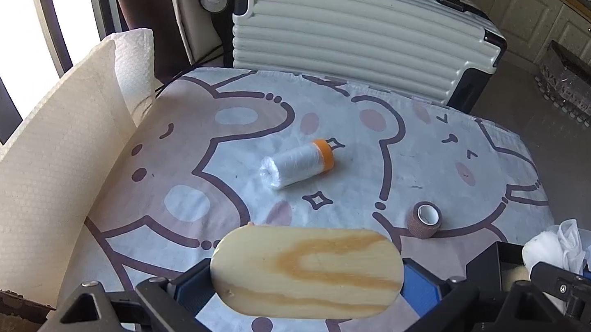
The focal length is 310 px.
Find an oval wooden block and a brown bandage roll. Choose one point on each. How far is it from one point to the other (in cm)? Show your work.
Oval wooden block: at (266, 271), depth ≈ 12.8 cm
Brown bandage roll: at (423, 220), depth ≈ 35.2 cm
Difference across the image ≈ 15.8 cm
Depth difference = 35.2 - 12.8 = 22.4 cm
Distance = √(difference across the image² + depth difference²) = √(15.8² + 22.4²) = 27.4 cm
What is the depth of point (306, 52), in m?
0.491
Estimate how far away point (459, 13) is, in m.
0.421
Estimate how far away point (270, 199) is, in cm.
37.4
